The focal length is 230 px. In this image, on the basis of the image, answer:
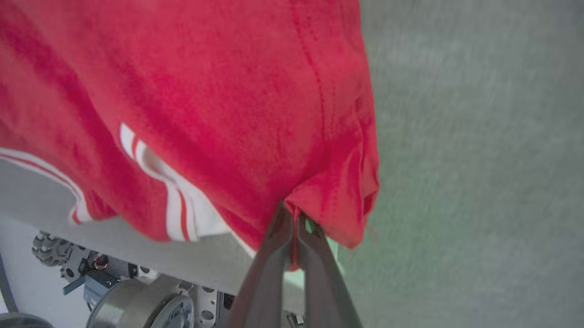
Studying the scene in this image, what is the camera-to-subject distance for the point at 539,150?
89 mm

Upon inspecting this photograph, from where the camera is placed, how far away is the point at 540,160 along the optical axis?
0.089 meters

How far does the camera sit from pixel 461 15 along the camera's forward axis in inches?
3.27

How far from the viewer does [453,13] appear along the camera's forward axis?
0.083 meters

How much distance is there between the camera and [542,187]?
0.091m
